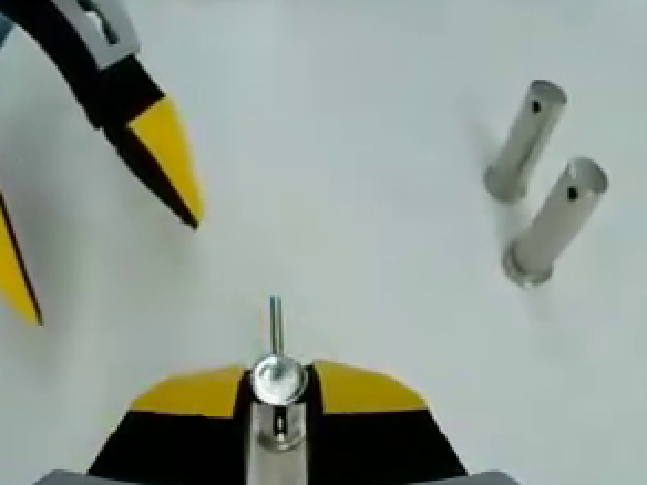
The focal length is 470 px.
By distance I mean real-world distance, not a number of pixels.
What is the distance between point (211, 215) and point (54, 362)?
9.7 cm

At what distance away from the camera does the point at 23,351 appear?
0.161m

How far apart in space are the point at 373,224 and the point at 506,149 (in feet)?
0.256

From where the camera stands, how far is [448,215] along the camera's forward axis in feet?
0.738

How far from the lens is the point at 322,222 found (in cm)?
21.6

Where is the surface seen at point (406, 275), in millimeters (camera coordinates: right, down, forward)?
(36, 15, 203)

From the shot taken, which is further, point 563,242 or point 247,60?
point 247,60

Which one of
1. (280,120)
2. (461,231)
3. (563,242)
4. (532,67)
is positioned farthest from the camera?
(532,67)

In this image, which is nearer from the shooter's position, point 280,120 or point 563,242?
point 563,242

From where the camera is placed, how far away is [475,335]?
0.619 ft

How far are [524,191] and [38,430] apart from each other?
25.0 cm

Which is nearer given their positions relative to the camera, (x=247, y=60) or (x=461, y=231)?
(x=461, y=231)

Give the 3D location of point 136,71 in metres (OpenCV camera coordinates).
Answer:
(-0.069, -0.062, 0.155)

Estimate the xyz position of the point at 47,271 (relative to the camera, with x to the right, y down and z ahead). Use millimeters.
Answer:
(-122, 17, 185)

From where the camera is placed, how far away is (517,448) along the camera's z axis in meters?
0.161

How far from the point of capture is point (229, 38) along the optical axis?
0.300m

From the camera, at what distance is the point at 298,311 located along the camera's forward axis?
0.189 m

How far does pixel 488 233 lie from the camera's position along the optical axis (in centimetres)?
22.0

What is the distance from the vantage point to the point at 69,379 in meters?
0.159

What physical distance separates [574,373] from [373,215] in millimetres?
121

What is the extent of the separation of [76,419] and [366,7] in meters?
0.346

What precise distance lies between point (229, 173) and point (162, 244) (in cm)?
5.2

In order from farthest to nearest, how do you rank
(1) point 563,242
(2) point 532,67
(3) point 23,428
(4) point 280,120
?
(2) point 532,67
(4) point 280,120
(1) point 563,242
(3) point 23,428
